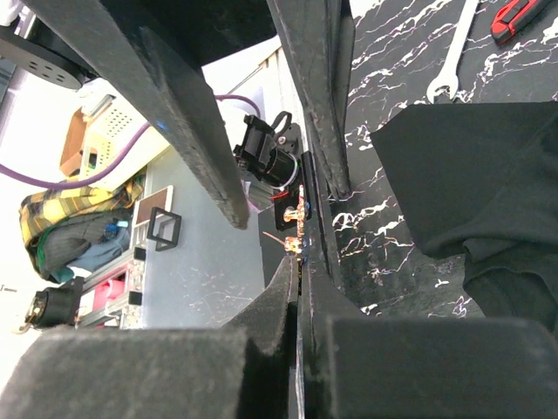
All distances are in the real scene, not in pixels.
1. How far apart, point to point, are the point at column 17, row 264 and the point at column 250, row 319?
232 cm.
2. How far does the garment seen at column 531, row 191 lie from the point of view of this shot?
37 cm.
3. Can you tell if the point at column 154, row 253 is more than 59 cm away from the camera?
Yes.
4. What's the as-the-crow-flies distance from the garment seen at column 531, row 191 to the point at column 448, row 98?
18 cm.
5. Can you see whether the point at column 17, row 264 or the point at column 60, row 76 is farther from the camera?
The point at column 17, row 264.
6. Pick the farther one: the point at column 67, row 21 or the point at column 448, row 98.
The point at column 448, row 98.
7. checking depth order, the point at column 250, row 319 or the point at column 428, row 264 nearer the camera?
The point at column 250, row 319.
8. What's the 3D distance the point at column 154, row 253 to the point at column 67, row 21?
83 cm.
